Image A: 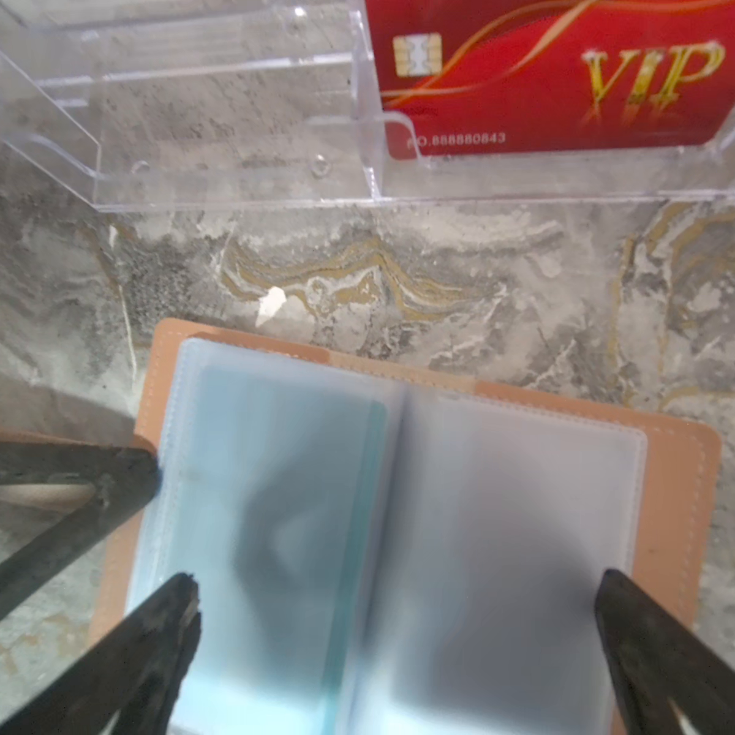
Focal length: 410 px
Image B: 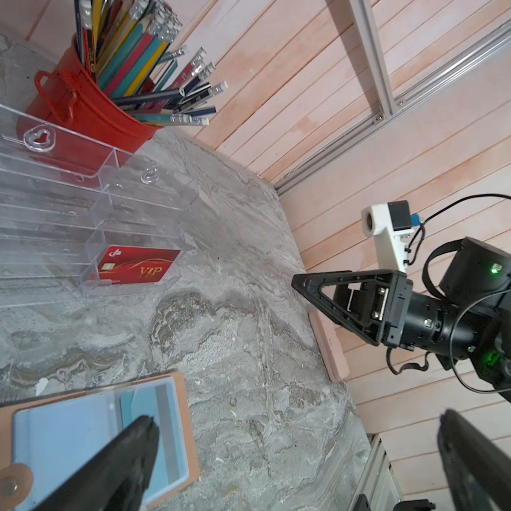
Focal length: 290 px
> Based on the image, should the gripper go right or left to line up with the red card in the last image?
left
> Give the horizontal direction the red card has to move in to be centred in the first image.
left
